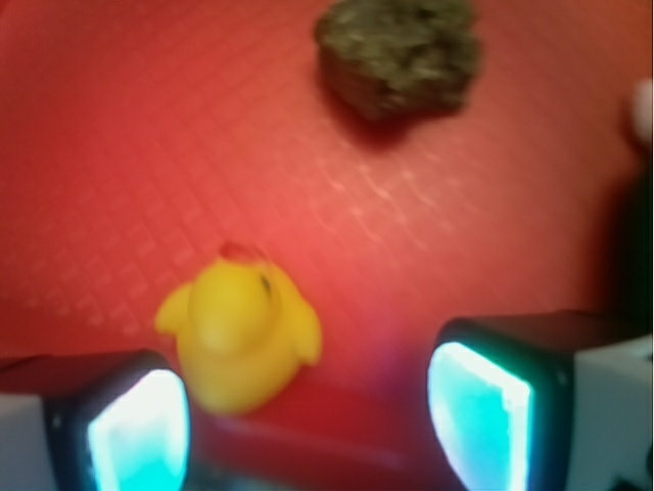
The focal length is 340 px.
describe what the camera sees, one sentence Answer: A small yellow toy duck and a rough brown rock-like lump sit on a red textured surface, with two gripper fingers with glowing cyan pads at the bottom corners.
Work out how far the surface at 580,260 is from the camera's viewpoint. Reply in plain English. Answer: 0.084 m.
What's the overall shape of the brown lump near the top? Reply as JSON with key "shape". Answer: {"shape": "irregular, chunky"}
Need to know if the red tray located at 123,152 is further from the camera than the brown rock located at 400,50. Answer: yes
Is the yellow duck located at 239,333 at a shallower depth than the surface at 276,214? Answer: yes
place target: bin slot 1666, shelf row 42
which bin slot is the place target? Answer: slot 1666
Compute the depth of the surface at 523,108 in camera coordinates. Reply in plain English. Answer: 0.090 m, roughly.
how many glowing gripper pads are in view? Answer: two
